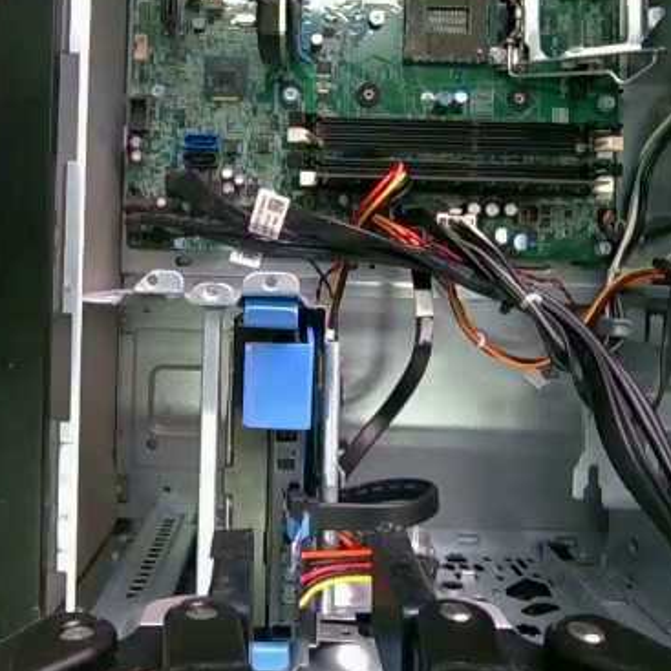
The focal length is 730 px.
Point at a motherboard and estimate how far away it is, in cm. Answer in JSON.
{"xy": [328, 21], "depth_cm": 36.1}
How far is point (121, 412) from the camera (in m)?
0.375
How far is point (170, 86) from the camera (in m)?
0.362
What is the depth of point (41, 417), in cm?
20.6
